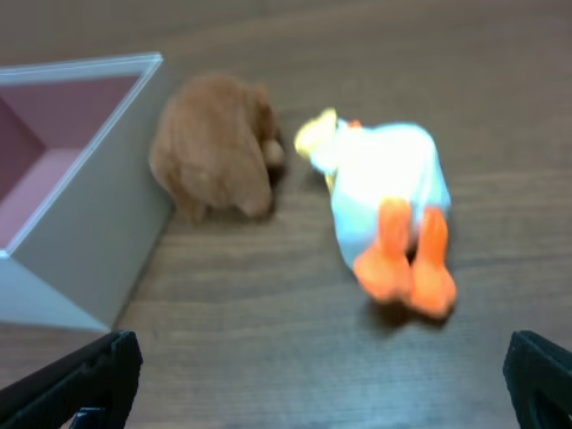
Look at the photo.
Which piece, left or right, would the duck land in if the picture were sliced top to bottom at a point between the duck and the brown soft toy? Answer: right
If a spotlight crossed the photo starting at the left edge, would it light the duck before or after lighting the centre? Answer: after
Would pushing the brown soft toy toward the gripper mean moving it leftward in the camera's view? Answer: no
